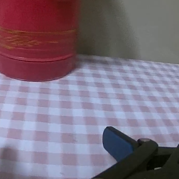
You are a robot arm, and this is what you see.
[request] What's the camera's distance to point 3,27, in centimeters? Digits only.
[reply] 26.1
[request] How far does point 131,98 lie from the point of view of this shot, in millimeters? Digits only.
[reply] 308
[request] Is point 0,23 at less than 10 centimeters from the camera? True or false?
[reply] false
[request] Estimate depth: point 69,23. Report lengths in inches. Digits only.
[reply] 11.1
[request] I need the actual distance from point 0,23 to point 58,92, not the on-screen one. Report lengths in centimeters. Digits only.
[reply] 14.0
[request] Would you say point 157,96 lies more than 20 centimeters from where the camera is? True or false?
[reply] true
